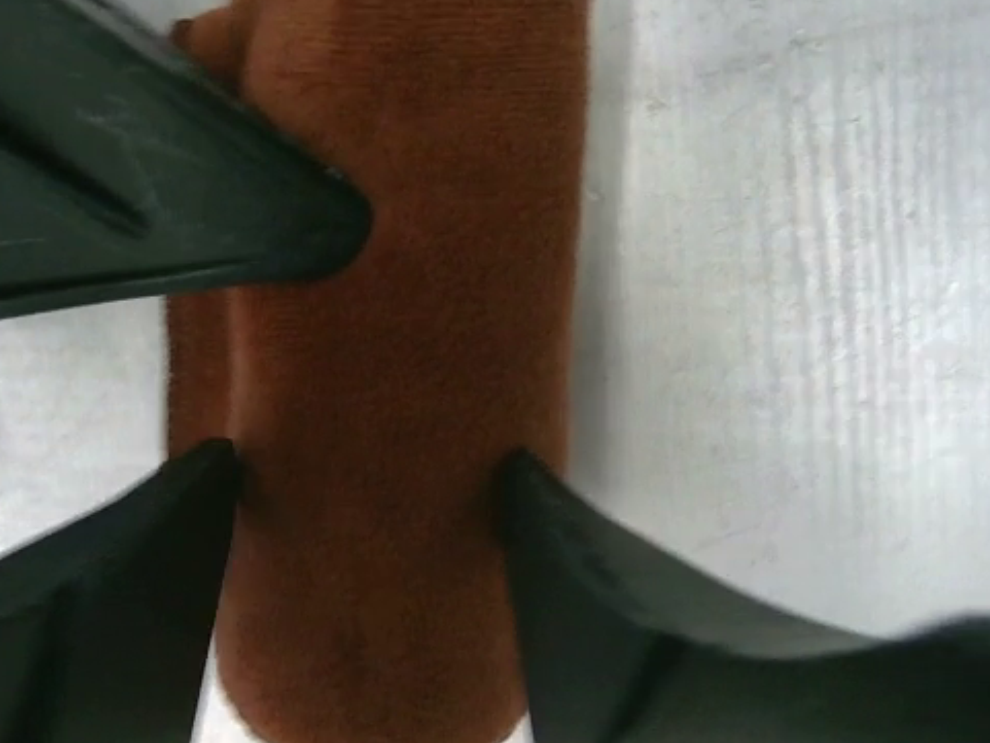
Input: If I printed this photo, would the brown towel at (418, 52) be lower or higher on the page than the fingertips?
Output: higher
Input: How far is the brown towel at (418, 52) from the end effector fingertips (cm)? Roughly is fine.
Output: 7cm
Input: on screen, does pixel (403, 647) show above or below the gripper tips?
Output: below
